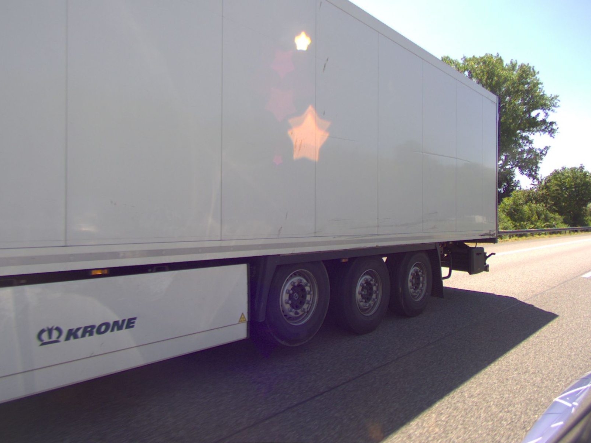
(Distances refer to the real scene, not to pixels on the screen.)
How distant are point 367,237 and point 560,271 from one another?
9.06 meters

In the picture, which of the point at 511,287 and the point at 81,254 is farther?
the point at 511,287

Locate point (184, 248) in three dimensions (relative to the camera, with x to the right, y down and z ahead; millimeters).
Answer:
(-858, 198, 2779)

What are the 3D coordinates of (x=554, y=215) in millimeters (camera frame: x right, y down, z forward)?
(31554, -700, 47028)

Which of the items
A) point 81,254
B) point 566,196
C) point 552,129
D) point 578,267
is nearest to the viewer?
point 81,254

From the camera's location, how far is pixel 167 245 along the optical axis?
9.13 feet

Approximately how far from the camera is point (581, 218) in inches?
2115

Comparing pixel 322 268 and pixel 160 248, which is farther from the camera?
pixel 322 268

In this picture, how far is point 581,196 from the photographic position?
176 feet

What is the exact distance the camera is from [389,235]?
197 inches

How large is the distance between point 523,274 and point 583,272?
172cm

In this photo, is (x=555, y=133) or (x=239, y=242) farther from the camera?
(x=555, y=133)

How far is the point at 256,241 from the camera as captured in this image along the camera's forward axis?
3.37 metres

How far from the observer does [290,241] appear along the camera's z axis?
3.59m

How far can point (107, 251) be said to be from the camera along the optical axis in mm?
2406

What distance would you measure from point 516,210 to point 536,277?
33357 mm

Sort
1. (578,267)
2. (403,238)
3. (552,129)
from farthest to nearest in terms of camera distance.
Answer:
(552,129) > (578,267) > (403,238)

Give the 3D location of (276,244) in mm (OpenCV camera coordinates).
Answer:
(-186, 209, 3442)

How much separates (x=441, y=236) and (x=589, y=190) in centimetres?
6163

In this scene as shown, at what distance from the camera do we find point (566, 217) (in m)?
52.3

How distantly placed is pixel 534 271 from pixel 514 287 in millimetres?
3130

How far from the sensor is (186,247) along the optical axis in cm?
279

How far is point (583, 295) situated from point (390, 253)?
14.4 ft
